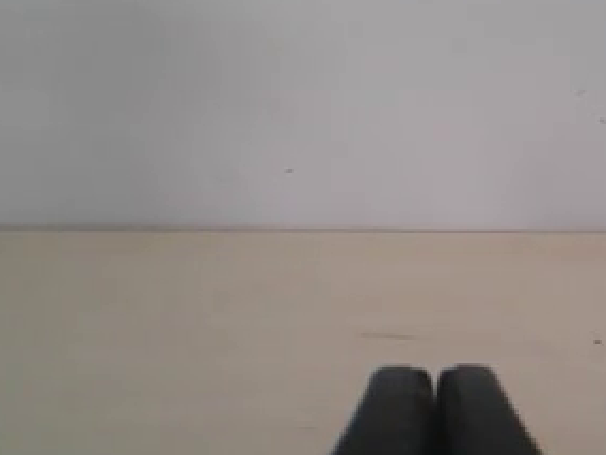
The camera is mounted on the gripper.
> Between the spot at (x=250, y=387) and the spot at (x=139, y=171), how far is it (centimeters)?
23.0 centimeters
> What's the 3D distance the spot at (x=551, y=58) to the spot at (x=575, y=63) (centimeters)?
1.5 centimeters
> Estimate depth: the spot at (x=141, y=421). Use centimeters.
53.7 centimeters
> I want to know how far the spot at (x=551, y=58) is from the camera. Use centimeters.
65.4 centimeters
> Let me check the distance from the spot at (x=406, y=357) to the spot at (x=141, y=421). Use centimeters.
14.0 centimeters
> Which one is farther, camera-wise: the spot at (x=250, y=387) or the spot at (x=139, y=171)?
the spot at (x=139, y=171)
